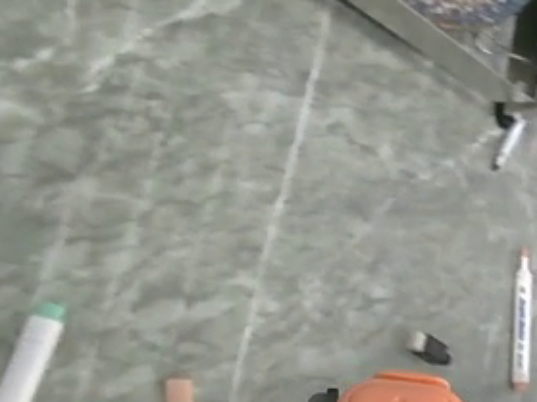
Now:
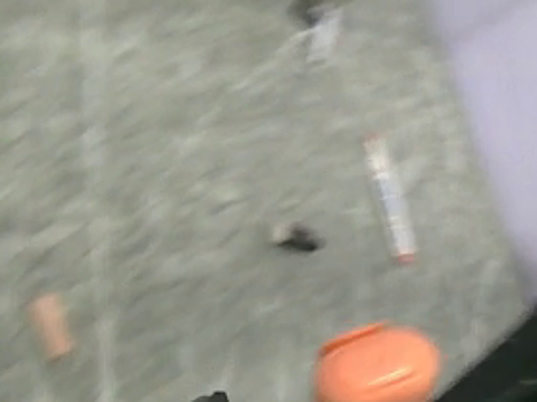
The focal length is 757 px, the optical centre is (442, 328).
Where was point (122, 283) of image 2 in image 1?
[259, 370]
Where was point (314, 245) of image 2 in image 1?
[444, 358]
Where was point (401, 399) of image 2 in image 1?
moved
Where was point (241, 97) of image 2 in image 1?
[422, 189]
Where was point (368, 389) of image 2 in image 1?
moved
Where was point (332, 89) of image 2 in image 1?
[502, 195]
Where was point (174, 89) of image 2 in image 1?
[364, 170]
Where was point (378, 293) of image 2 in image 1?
out of view
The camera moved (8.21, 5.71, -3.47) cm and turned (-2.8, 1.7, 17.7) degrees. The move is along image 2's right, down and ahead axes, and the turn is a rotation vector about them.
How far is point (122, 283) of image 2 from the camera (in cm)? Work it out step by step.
Match in image 1: (259, 370)
Lens distortion: small
Without the rotation = (259, 370) rotated by (2.8, -1.7, -17.7) degrees = (252, 391)
Shift in x = 252 − 122 = 130 px
Pixels from centre = 252 − 442 = -190 px
Depth = (focal length × move right − pixels from centre × move ahead) ÷ shift = (757 × 8.21 − (-190) × (-3.47)) ÷ 130 = (6214.97 − 659.3) ÷ 130 = 5555.67 ÷ 130 = 42.7 cm
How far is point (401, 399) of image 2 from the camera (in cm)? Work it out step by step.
Match in image 1: it moved, so can't triangulate
Estimated depth ≈ 14.4 cm
